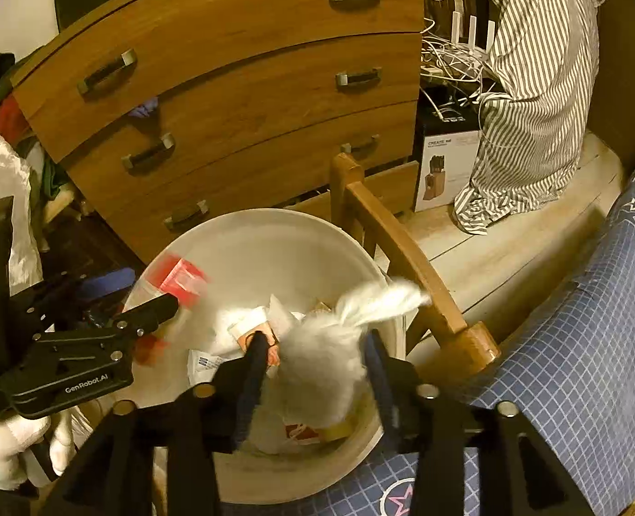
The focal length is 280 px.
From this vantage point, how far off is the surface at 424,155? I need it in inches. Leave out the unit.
27.1
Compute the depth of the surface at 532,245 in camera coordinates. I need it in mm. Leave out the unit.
763
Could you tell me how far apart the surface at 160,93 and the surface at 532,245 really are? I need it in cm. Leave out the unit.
109.8
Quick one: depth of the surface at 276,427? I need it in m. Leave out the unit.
0.291
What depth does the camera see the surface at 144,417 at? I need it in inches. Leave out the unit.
2.5
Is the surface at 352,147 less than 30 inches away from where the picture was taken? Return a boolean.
true
